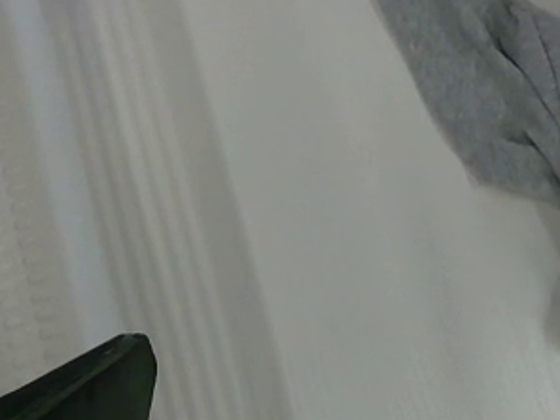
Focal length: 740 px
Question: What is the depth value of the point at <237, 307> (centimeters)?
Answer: 37.3

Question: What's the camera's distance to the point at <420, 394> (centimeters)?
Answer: 35.8

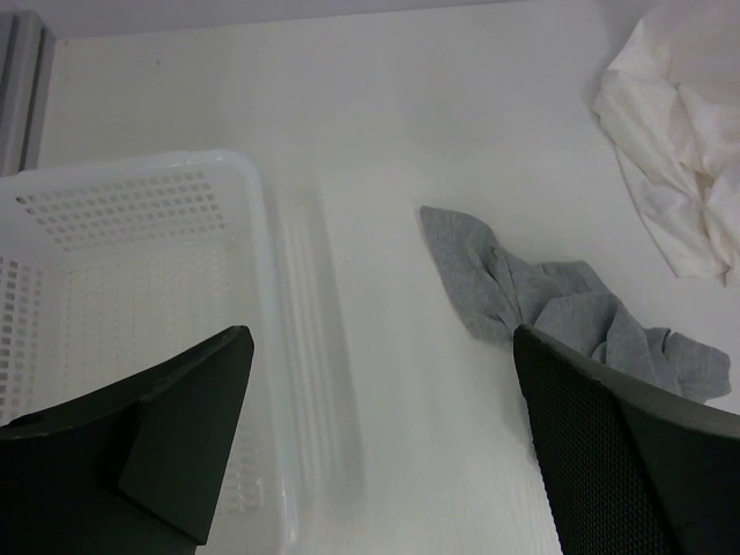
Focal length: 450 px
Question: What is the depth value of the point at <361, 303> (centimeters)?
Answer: 46.1

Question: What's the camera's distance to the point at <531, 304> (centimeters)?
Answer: 42.6

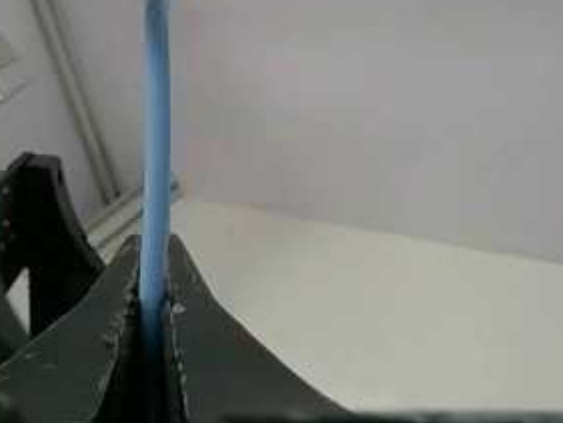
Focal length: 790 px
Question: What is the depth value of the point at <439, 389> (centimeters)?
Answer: 70.6

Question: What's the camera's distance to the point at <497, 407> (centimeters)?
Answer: 67.7

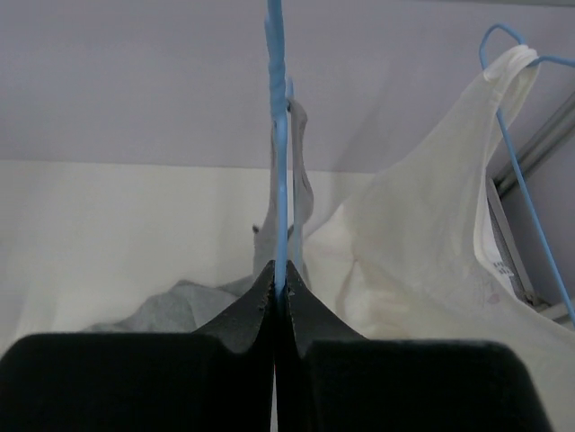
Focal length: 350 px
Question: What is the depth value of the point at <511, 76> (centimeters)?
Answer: 27.8

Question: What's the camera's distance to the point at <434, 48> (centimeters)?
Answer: 44.9

